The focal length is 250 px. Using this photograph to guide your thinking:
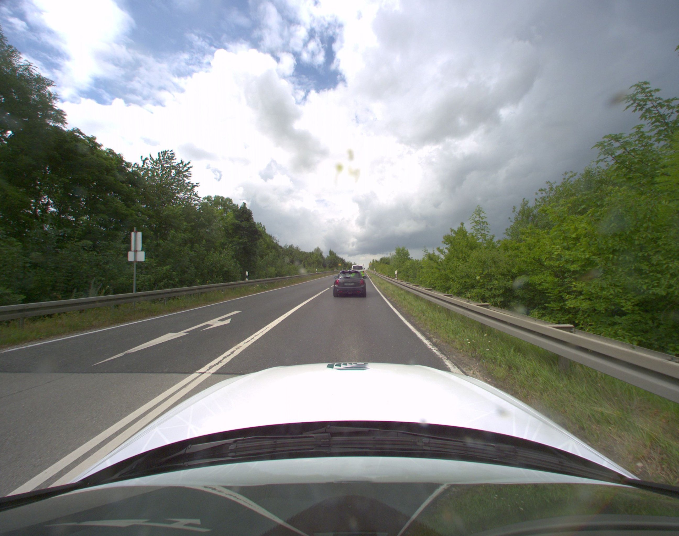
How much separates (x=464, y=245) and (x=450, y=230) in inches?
65.9

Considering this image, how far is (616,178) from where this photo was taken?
13.8 feet

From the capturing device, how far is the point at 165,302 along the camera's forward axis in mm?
9930

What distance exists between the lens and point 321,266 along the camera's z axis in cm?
6737

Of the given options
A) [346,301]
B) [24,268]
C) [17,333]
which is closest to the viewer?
[17,333]

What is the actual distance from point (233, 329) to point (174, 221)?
1696cm

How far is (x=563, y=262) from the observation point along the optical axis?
5.50m

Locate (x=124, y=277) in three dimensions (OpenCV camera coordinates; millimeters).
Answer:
(-8960, 436, 10337)

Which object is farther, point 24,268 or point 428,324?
point 24,268

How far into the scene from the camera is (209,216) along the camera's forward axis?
85.3 ft

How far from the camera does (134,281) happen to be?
10328mm

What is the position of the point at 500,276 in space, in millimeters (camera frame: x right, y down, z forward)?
(4718, 299, 7659)

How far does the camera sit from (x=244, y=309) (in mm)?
9655

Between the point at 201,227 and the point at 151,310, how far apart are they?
18.5 metres

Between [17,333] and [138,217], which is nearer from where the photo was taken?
[17,333]

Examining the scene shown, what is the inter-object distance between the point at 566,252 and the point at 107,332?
10.1m

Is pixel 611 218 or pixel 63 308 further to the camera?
pixel 63 308

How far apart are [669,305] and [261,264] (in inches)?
956

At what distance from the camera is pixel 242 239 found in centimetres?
2021

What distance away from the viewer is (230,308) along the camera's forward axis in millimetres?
9594

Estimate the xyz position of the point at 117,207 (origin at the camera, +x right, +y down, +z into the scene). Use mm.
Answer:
(-12632, -3272, 14155)

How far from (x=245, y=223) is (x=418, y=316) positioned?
17.4m

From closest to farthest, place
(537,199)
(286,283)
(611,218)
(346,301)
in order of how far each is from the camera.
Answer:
(611,218)
(346,301)
(537,199)
(286,283)
